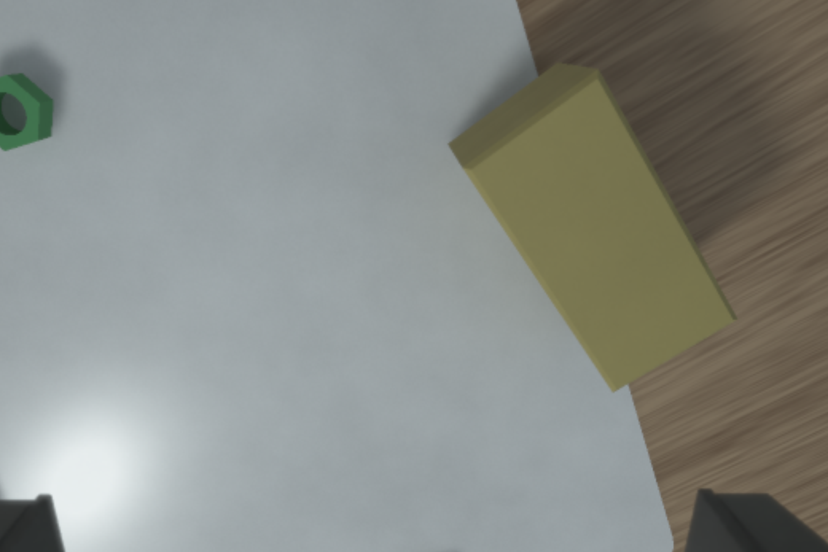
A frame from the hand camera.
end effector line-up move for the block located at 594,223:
Right by 5.8 cm, up by 1.5 cm.
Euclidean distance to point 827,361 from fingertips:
22.8 cm.
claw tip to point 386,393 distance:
16.6 cm.
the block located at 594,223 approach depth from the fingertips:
10.7 cm.
